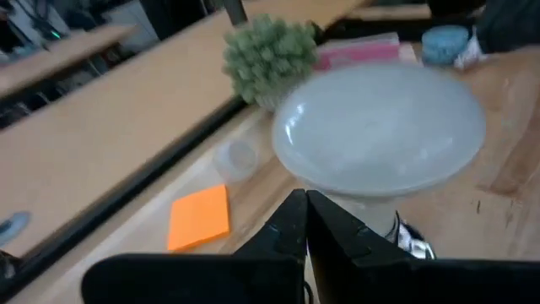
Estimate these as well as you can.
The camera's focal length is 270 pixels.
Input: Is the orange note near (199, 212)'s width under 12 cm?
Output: yes
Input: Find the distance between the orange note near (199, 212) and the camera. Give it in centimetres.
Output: around 33.4 cm
